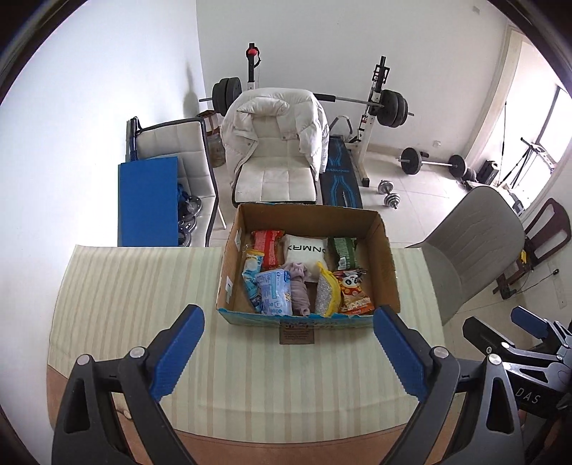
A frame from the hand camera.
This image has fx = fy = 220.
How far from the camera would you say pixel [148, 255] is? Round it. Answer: 21 inches.
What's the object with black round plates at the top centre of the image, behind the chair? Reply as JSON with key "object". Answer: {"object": "barbell"}
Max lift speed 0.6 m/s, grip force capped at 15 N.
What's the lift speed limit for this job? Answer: The lift speed limit is 0.6 m/s.
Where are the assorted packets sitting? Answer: They are inside the open cardboard box on the table.
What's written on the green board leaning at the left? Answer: The board is blue, with no visible writing.
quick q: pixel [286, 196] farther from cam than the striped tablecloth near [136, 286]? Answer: Yes.
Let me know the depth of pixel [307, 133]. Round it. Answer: 45 inches.
